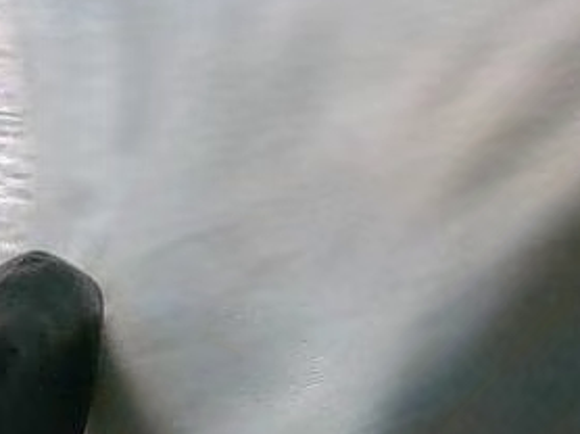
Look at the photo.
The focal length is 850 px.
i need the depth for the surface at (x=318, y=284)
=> Roughly 0.086 m.
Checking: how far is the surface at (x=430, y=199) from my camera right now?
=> Around 0.078 m.
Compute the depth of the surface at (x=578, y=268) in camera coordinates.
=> Estimated at 0.071 m.
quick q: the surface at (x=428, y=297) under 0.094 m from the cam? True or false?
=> true
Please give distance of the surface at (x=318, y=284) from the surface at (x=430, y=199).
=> The distance is about 0.015 m.
